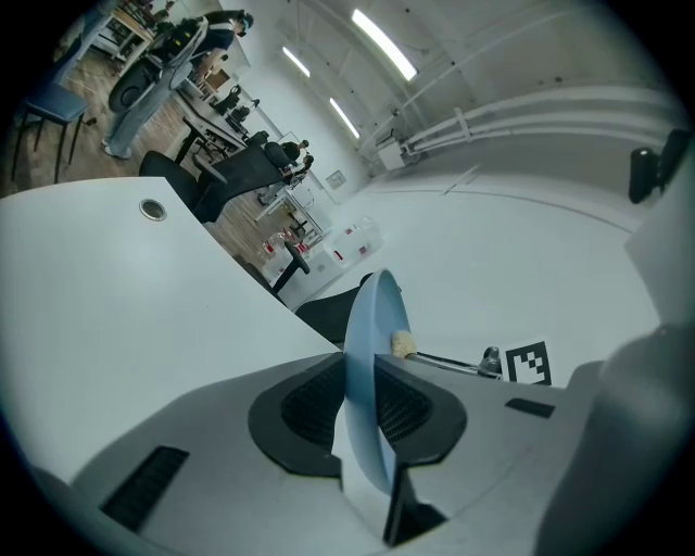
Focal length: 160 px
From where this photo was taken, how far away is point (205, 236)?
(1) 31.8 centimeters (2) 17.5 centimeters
1

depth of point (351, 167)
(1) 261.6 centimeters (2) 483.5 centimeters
2

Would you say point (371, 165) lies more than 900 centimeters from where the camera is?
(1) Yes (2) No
2

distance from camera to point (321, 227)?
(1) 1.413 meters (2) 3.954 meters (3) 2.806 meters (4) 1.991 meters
3

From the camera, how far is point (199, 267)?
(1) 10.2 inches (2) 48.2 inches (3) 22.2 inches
1

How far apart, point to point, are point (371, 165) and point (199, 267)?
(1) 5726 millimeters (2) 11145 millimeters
1

